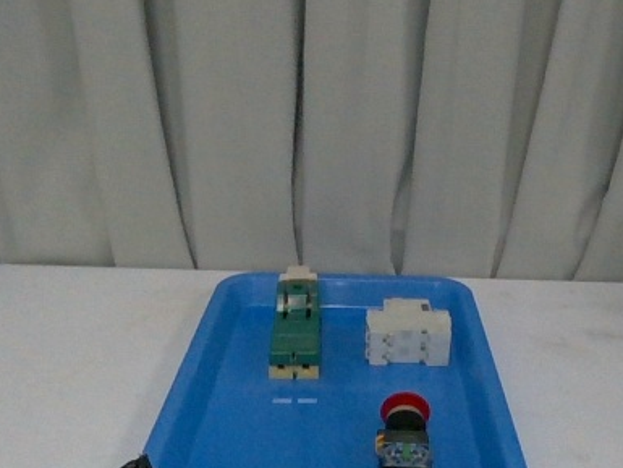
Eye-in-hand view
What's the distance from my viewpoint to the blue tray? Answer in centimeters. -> Estimated at 50.1 cm.
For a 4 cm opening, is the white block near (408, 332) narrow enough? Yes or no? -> No
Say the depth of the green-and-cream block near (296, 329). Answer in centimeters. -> Approximately 58.4 cm.
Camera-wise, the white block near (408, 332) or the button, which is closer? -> The closer one is the button.
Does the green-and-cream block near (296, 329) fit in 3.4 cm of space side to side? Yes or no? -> No
